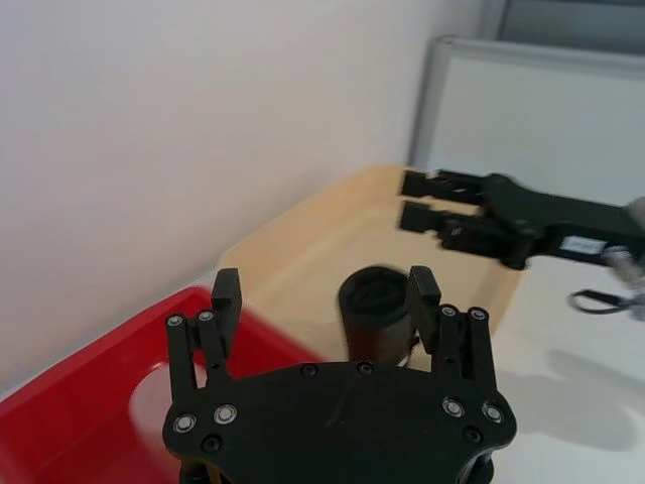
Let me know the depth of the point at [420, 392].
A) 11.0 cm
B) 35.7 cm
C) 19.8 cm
A
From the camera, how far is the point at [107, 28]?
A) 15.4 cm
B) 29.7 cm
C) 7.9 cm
B
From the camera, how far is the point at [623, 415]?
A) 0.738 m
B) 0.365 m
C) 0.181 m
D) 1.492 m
B
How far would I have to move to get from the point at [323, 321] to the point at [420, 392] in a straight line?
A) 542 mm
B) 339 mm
B
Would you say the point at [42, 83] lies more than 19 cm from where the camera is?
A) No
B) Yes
B
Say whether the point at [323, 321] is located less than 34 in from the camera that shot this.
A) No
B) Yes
B
